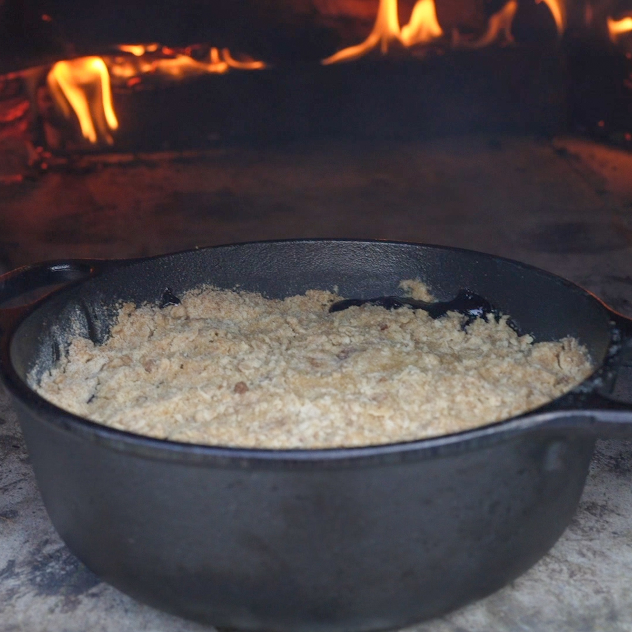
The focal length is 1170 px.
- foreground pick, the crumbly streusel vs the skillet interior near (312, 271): the crumbly streusel
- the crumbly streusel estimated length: 0.219 m
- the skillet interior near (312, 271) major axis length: 0.269 m
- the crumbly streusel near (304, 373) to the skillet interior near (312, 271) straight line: 0.111 m
